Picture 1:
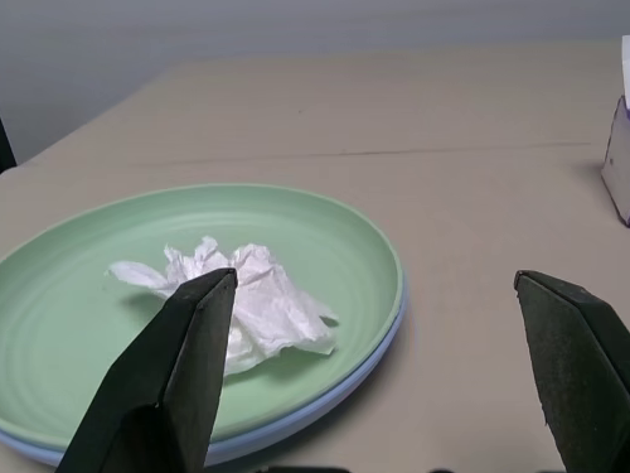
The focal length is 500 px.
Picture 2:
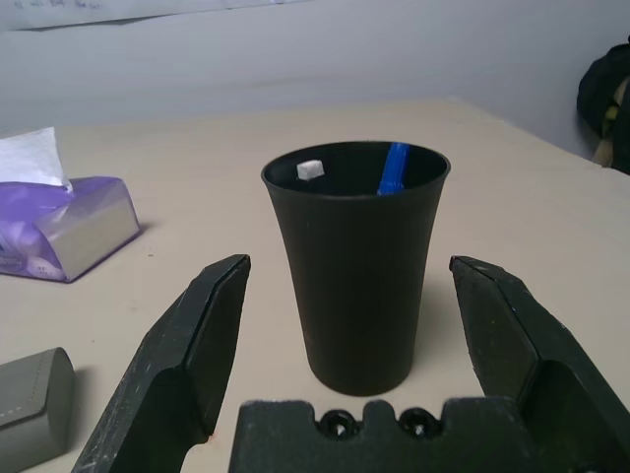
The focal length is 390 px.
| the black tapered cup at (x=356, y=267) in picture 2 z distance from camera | 0.154 meters |
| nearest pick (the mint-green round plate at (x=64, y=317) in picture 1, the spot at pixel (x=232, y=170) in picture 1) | The mint-green round plate at (x=64, y=317) in picture 1 |
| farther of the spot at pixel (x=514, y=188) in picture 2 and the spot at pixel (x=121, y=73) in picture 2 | The spot at pixel (x=121, y=73) in picture 2 |
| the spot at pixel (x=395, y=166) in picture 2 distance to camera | 0.191 meters |
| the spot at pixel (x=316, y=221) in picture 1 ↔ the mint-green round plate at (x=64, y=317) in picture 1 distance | 0.134 meters |
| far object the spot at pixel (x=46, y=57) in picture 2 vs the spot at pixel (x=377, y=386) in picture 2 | The spot at pixel (x=46, y=57) in picture 2 |
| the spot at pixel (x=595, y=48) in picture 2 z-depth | 1.269 meters |
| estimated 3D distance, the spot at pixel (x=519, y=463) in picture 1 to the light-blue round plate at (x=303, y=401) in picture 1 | 0.075 meters |
